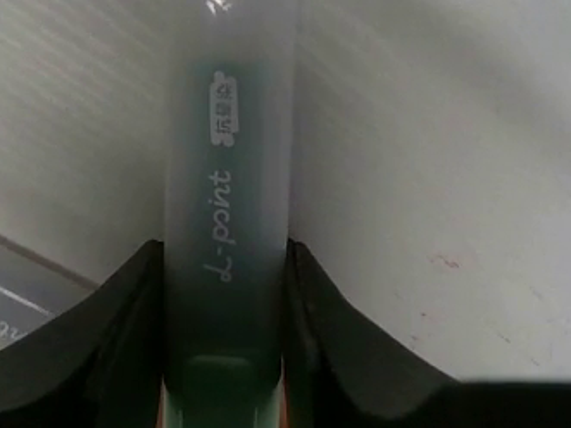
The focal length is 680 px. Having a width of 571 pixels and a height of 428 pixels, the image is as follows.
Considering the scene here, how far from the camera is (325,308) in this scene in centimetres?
10.5

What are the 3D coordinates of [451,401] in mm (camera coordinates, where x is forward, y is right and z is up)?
(36, 9, -10)

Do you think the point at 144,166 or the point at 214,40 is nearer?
the point at 214,40

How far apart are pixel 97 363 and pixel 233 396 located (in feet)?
0.17

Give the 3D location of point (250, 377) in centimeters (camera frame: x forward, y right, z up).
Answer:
(13.0, -0.7, -3.1)

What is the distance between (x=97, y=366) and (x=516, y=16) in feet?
0.32

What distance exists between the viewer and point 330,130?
0.452ft

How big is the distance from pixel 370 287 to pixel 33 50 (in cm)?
8.8

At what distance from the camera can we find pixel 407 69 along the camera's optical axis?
0.13m

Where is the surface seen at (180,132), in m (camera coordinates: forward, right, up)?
(0.120, -0.019, 0.015)

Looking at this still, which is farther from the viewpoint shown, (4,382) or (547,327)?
(547,327)

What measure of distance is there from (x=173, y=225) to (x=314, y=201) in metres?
0.03

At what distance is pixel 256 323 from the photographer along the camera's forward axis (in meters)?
0.13

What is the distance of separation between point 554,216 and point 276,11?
7.5 cm

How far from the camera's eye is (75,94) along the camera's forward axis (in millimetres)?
135

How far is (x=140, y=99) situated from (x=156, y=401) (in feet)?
0.19

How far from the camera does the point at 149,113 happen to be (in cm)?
13.7

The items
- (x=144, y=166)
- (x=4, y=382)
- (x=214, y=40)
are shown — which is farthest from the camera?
(x=144, y=166)

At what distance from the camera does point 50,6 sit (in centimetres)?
12.8

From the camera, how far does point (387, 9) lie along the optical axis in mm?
127

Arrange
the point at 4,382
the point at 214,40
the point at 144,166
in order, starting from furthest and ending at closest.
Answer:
the point at 144,166
the point at 214,40
the point at 4,382

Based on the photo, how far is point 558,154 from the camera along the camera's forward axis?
14.0 centimetres
